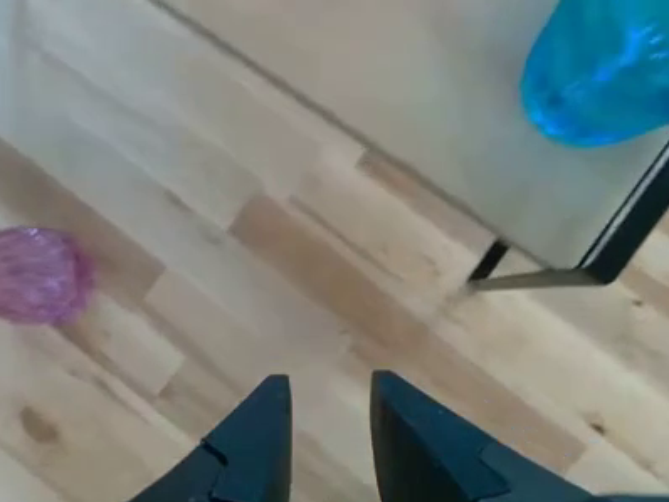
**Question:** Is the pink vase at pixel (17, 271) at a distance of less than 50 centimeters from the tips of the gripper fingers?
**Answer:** Yep

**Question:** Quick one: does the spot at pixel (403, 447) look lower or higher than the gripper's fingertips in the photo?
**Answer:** Lower

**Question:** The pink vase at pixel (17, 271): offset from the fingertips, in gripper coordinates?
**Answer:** Left by 16.7 centimeters, down by 4.1 centimeters and forward by 21.2 centimeters

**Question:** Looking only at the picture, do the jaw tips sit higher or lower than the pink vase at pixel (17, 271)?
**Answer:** Lower

